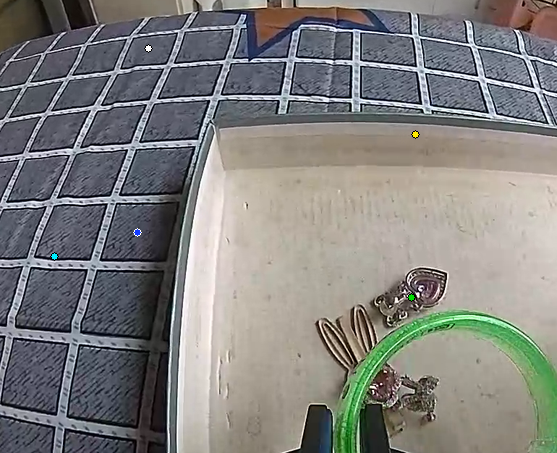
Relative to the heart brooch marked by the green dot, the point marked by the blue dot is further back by 4.4 centimetres.
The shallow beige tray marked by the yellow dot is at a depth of 21.0 centimetres.
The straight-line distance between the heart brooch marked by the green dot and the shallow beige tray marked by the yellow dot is 8.3 centimetres.
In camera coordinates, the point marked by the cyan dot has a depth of 21.8 centimetres.
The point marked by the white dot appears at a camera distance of 31.2 centimetres.
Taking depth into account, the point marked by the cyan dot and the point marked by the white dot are 17.7 centimetres apart.
